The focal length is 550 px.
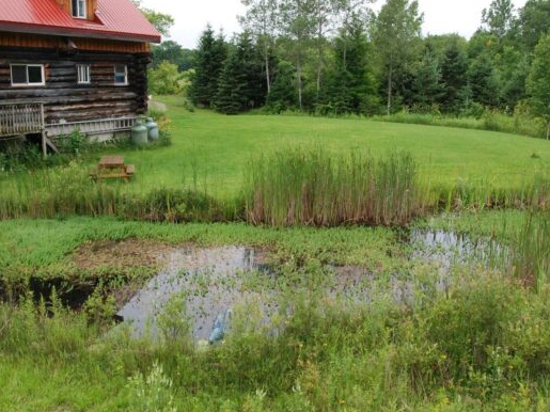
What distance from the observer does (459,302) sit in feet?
14.7

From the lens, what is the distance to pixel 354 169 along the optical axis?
897 centimetres

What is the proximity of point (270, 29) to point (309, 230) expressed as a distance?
2652 centimetres

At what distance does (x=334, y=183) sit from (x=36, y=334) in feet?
17.8

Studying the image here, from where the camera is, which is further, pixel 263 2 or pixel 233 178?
pixel 263 2

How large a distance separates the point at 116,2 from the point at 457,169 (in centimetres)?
1192

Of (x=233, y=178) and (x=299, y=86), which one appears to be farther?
(x=299, y=86)

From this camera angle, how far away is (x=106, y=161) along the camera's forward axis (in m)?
11.0

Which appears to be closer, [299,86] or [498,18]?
[299,86]

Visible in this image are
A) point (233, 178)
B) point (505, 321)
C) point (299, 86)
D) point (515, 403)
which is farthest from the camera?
point (299, 86)

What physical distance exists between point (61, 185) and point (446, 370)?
296 inches

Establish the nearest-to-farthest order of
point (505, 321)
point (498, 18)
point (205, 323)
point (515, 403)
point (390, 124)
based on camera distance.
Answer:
point (515, 403) < point (505, 321) < point (205, 323) < point (390, 124) < point (498, 18)

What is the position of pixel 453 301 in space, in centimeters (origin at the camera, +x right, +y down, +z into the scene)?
(142, 76, 442)

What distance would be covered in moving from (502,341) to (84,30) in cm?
1380

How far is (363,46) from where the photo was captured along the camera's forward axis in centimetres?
3087

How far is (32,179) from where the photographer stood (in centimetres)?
984

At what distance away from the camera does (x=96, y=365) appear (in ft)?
14.4

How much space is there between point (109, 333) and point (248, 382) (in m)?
1.46

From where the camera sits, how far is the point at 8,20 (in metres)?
12.8

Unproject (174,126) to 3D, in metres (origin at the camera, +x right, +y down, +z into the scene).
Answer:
(-4.01, -3.18, 21.76)

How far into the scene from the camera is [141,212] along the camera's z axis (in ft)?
31.2

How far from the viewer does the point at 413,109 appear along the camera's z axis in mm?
31138

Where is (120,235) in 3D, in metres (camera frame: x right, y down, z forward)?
(-2.46, 0.47, 8.62)
